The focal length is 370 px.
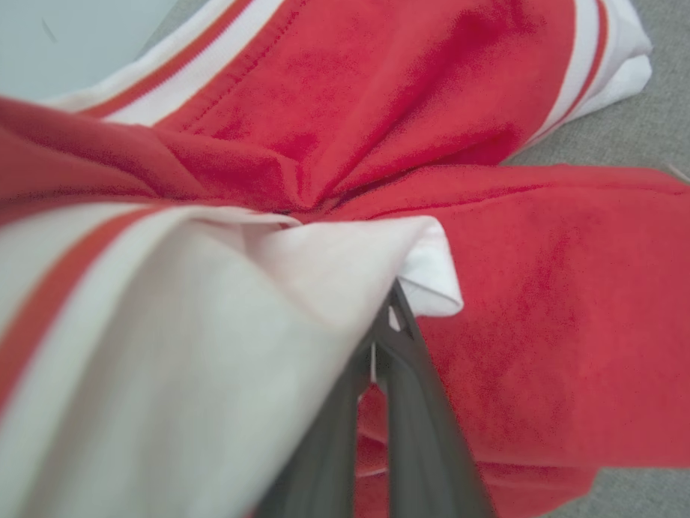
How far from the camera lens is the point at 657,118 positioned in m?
0.138

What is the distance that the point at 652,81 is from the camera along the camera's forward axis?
142mm

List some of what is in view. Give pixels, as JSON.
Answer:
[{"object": "crumpled red-and-white garment", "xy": [566, 285]}]

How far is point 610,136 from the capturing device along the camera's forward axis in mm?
141

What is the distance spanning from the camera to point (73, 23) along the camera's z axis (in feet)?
1.087

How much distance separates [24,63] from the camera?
0.321 meters

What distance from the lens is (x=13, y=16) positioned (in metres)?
0.299
